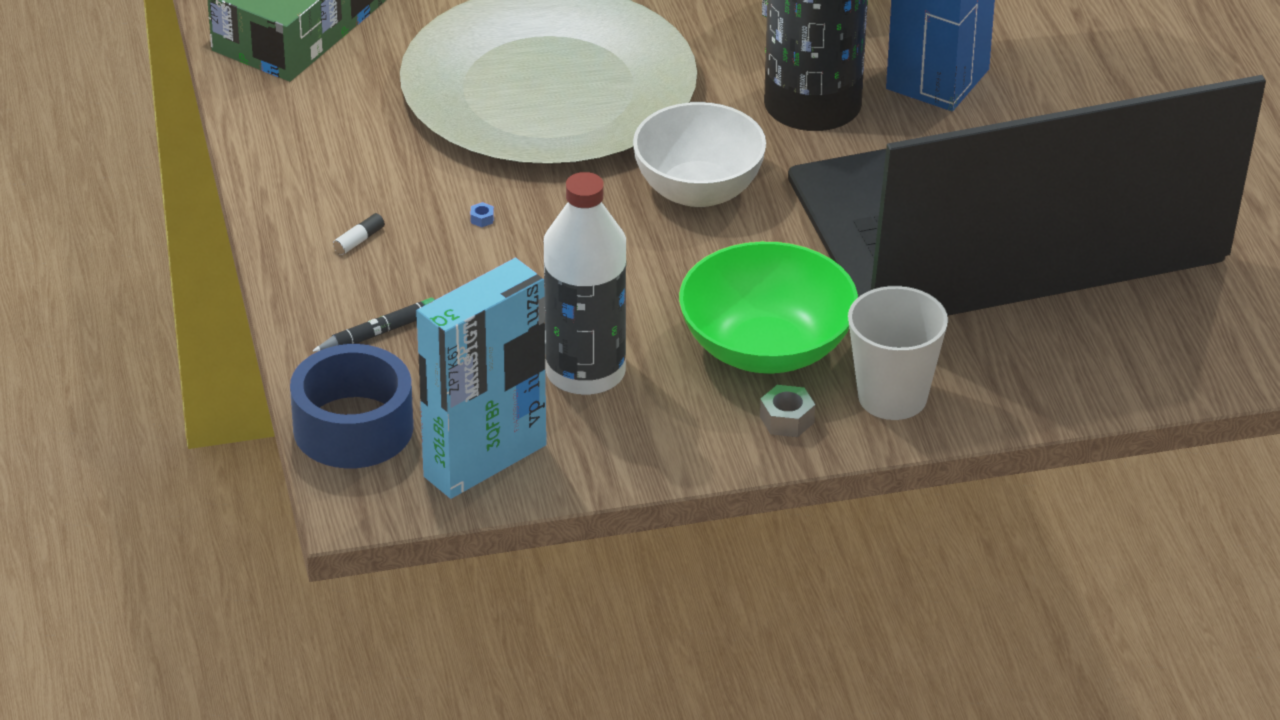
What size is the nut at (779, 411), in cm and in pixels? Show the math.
Physical span ≈ 4.4 cm
Edge pixels: (760, 411), (814, 411)
Span in pixels = 814 − 760 = 54 px
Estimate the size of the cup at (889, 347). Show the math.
Physical span ≈ 10.5 cm
Edge pixels: (873, 414), (905, 287)
Span in pixels = √((905 − 873)² + (414 − 287)²) = 131 px
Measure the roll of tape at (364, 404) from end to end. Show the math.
Physical span ≈ 9.6 cm
Edge pixels: (291, 408), (412, 403)
Span in pixels = √((412 − 291)² + (408 − 403)²) = 121 px
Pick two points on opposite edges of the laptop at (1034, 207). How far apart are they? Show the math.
Physical span ≈ 36.3 cm
Edge pixels: (824, 246), (1247, 168)
Span in pixels = √((1247 − 824)² + (246 − 168)²) = 430 px
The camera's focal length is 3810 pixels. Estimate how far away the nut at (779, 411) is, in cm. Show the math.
Distance = focal length × physical span / span in pixels = 3810 × 4.4 / 54 = 310.4 cm
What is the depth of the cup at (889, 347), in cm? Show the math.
Distance = focal length × physical span / span in pixels = 3810 × 10.5 / 131 = 305.4 cm
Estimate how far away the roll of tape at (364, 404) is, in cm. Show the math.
Distance = focal length × physical span / span in pixels = 3810 × 9.6 / 121 = 302.3 cm
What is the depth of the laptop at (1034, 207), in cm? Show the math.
Distance = focal length × physical span / span in pixels = 3810 × 36.3 / 430 = 321.6 cm
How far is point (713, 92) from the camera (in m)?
3.430
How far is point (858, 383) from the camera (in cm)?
309.3
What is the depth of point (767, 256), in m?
3.193
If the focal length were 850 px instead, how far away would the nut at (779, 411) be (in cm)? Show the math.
Distance = focal length × physical span / span in pixels = 850 × 4.4 / 54 = 69.3 cm
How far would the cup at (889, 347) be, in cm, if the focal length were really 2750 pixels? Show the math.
Distance = focal length × physical span / span in pixels = 2750 × 10.5 / 131 = 220.4 cm
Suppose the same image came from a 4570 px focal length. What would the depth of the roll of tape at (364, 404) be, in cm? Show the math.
Distance = focal length × physical span / span in pixels = 4570 × 9.6 / 121 = 362.6 cm
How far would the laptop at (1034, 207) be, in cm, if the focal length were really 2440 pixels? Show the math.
Distance = focal length × physical span / span in pixels = 2440 × 36.3 / 430 = 206.0 cm
